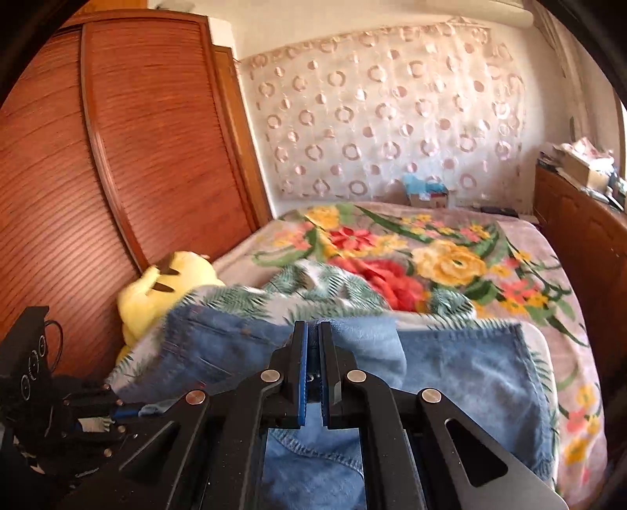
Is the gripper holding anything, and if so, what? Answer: Blue denim clothing seems to be at its jaws, but a grip isn't clear
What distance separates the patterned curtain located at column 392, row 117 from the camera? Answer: 149 cm
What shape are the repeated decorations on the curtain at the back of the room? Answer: They are round, with many of them shaped like rings.
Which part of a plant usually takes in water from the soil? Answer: The roots
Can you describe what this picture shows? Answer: A black gripper reaches toward blue denim clothing on a bed with floral bedding, with a wooden wardrobe, a yellow plush toy and a patterned curtain in the room.
